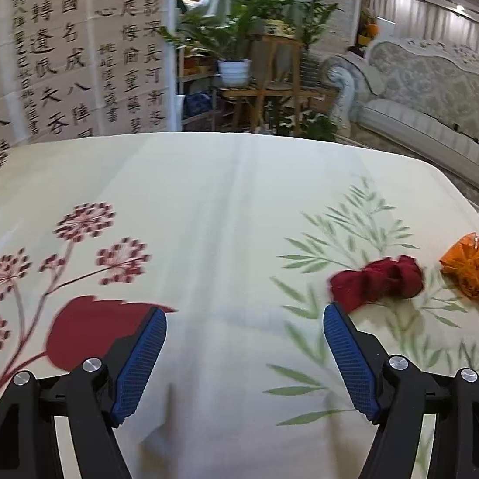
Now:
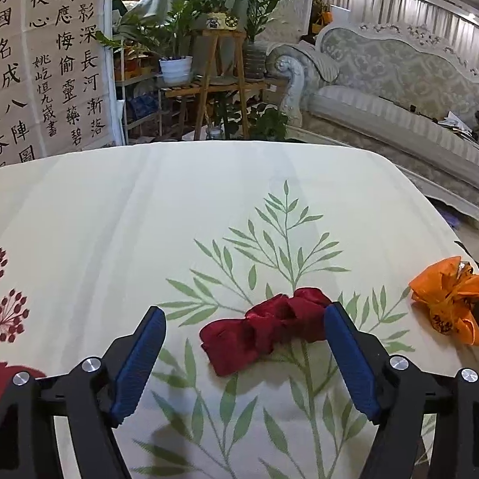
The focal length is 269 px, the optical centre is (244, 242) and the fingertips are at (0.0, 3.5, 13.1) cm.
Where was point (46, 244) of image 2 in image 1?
[158, 204]
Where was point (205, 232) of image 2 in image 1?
[308, 208]
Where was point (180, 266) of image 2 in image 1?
[294, 230]
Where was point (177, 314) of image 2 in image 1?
[297, 264]
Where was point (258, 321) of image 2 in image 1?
[374, 274]
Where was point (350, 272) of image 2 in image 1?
[419, 250]
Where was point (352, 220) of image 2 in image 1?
[416, 213]
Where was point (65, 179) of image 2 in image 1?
[162, 153]
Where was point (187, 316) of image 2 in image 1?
[305, 266]
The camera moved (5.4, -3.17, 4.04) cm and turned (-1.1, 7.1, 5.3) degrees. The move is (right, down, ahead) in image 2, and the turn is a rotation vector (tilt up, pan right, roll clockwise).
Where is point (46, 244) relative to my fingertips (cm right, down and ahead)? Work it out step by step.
Match in image 1: (158, 204)
Lens distortion: too large to triangulate
Depth ~ 17.3 cm
Right of the camera ~ -15.9 cm
Down from the camera ~ 0.2 cm
Offset = (right, down, depth) - fingertips = (-15.9, 0.2, 17.3) - (0.0, 3.5, 13.1) = (-15.9, -3.3, 4.2) cm
If I closed now, would that point be between the fingertips? no
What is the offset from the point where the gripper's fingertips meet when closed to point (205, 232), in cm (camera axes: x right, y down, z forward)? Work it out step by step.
Match in image 1: (308, 208)
Lens distortion: small
Without the rotation = (308, 208) rotated by (1.1, -7.1, -5.3) degrees = (270, 199)
Parallax in x = 270 - 205 = 65 px
Pixels from centre = 270 - 244 = 26 px
Depth = (focal length * move right - pixels from centre * move ahead) / parallax = (269 * 5.4 - 26 * 4.04) / 65 = (1452.6 - 105.04) / 65 = 1347.56 / 65 = 20.7 cm
Right of the camera = (x - centre x) * depth / focal length = (205 - 244) * 20.7 / 269 = -3.0 cm
Down from the camera = (y - centre y) * depth / focal length = (232 - 242) * 20.7 / 269 = -0.8 cm
Offset = (right, down, depth) - fingertips = (-3.0, -0.8, 20.7) - (0.0, 3.5, 13.1) = (-3.0, -4.3, 7.6) cm
If I closed now, would that point be between the fingertips? no
